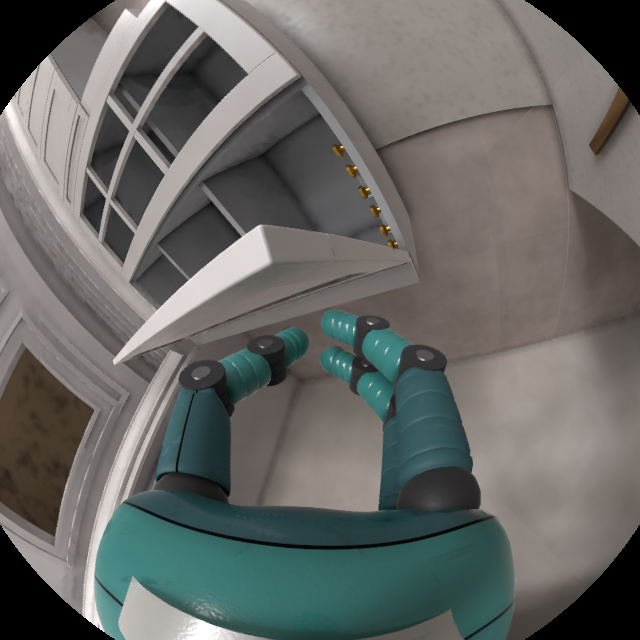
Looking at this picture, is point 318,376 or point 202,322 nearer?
point 202,322

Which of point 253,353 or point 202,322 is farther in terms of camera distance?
point 202,322

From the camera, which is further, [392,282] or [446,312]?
[446,312]

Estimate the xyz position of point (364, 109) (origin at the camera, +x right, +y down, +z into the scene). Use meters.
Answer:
(0.118, -0.559, 0.418)

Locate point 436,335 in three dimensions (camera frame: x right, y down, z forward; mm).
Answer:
(564, 75, 1009)

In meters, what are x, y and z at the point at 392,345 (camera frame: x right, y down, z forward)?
(0.028, 0.010, 0.086)

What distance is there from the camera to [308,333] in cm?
125.0

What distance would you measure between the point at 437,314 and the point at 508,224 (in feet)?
1.621

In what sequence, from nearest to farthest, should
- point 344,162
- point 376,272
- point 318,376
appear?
point 376,272 → point 344,162 → point 318,376

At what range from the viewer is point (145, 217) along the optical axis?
446mm

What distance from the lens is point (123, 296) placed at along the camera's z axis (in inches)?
28.88

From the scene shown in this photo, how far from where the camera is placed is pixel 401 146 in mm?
482

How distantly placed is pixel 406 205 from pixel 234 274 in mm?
689

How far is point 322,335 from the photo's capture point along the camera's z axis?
4.041 ft

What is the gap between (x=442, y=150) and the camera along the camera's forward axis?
451mm

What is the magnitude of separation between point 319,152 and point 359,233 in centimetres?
29.6

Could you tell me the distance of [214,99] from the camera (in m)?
0.425

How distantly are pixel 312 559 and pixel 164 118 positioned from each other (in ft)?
2.233

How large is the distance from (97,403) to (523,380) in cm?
199.5

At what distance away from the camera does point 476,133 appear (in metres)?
0.372

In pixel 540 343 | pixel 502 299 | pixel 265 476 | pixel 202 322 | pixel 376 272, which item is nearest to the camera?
pixel 202 322

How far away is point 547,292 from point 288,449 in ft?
5.512

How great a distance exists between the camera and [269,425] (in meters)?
1.382
